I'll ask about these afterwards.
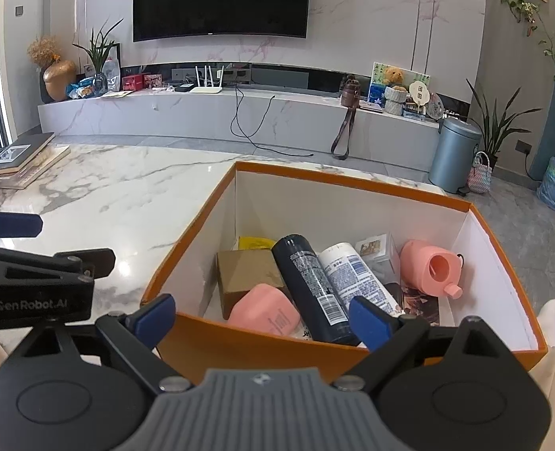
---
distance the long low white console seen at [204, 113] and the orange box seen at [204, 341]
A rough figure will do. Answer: About 180 centimetres.
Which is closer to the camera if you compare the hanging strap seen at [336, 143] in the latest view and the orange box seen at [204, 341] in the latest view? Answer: The orange box.
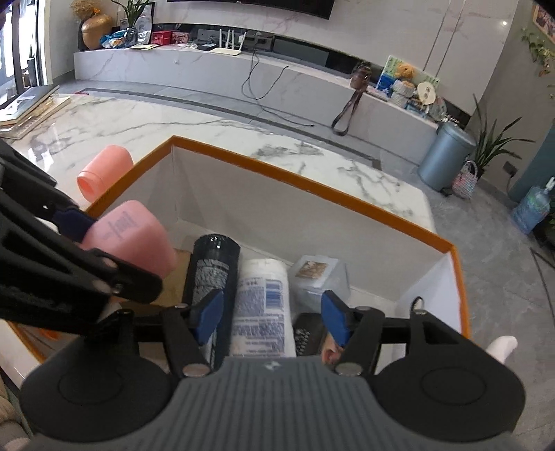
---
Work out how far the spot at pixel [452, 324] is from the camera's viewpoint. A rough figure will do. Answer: About 16 centimetres.
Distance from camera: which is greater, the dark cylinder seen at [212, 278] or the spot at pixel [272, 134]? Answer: The spot at pixel [272, 134].
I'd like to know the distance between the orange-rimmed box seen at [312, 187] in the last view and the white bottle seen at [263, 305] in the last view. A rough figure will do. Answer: About 11 centimetres.
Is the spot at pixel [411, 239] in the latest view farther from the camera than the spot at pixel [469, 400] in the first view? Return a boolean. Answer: True
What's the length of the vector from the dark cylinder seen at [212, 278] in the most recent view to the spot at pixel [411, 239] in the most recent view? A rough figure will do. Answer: About 18 centimetres.
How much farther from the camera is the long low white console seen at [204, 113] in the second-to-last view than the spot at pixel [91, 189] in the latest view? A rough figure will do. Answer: 146 centimetres.
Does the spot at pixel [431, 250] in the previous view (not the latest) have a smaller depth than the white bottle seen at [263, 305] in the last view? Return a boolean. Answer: False
